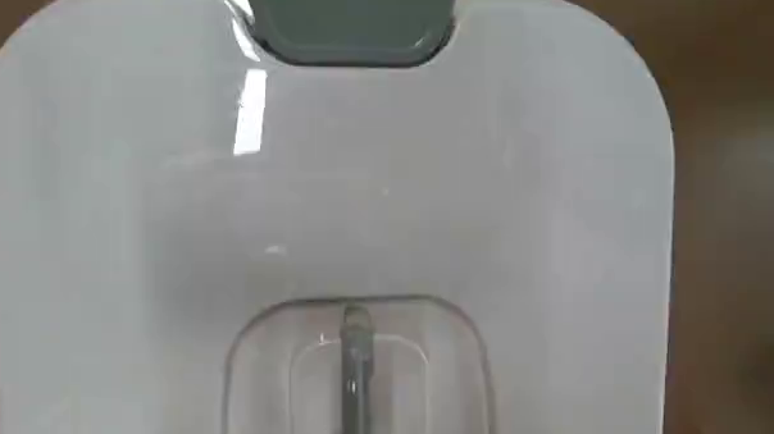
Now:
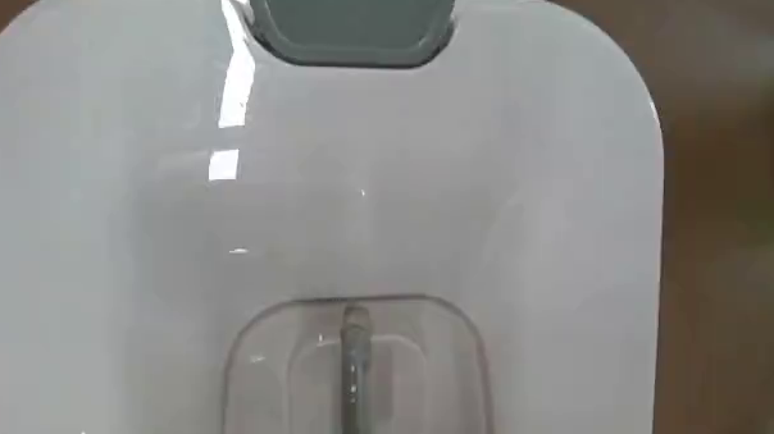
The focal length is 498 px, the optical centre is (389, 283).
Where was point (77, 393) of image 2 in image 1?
out of view
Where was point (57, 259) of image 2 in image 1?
out of view
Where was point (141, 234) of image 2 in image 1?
out of view
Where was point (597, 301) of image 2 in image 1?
out of view
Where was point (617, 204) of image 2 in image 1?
out of view
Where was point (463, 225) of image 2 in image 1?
out of view
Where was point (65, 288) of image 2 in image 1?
out of view
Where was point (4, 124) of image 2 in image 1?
out of view
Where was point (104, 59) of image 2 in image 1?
out of view
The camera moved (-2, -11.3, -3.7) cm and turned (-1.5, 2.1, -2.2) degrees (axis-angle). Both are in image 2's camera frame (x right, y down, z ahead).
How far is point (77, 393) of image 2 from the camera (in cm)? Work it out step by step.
Match in image 1: out of view, so can't triangulate
Depth by eye ≈ 15.0 cm
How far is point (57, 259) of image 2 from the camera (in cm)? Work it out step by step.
Match in image 1: out of view, so can't triangulate
Depth by eye ≈ 14.5 cm
